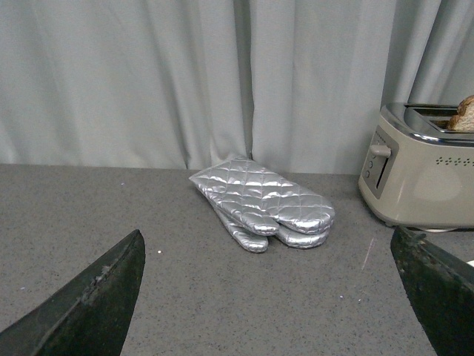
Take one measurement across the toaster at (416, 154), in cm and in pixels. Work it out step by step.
True span ≈ 23.5 cm
Opposite edges: (416, 104), (416, 227)
Apparent span = 227 − 104 = 123 px
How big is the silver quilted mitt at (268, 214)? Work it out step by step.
True span ≈ 28.1 cm
Opposite edges: (192, 175), (322, 242)
Apparent span = √((322 − 192)² + (242 − 175)²) = 146 px
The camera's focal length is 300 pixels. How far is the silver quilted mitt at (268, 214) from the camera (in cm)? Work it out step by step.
Depth = focal length × true span ÷ apparent span = 300 × 28.1 ÷ 146 = 57.7 cm
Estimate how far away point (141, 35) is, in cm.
53.6
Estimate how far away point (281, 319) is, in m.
0.382
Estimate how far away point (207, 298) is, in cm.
40.4
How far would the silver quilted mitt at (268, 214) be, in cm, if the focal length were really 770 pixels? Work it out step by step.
Depth = focal length × true span ÷ apparent span = 770 × 28.1 ÷ 146 = 148.2 cm
